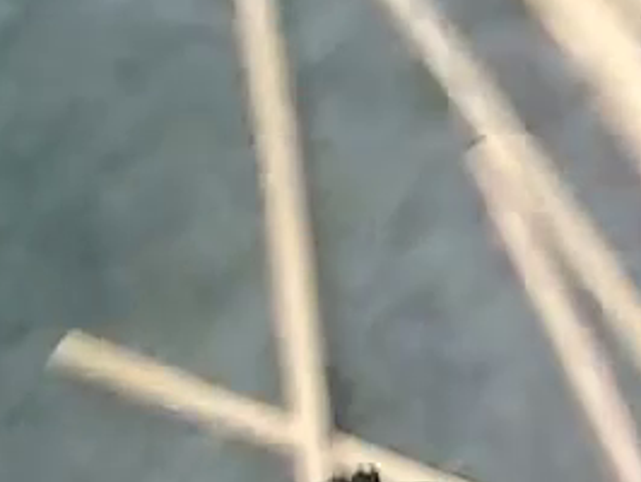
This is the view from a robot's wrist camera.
> At what distance from the camera does the spot at pixel x=490, y=353 appear? Measure in cm. Return JSON.
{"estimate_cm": 21.8}
> what depth is the spot at pixel x=138, y=304 at
Measure in cm. Return JSON.
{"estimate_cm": 22.6}
> Give me the direct distance from the spot at pixel x=490, y=353 to the spot at pixel x=292, y=290. Measure in cm. Return JSON.
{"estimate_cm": 4.2}
> Could you estimate how far the spot at pixel x=427, y=365 is from the camera? Measure in cm. Return JSON.
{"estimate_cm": 21.8}
> If you measured straight from the spot at pixel x=427, y=365 to the spot at pixel x=557, y=1 with a ruler, what would you get? Measure in cm. Return JSON.
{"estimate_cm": 8.6}
> Let me know the depth of the spot at pixel x=273, y=225. Measure in cm. Return JSON.
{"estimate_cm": 22.9}
> Estimate how far from the lens the spot at pixel x=557, y=1 is. Measure in cm. Return JSON.
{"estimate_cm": 24.0}
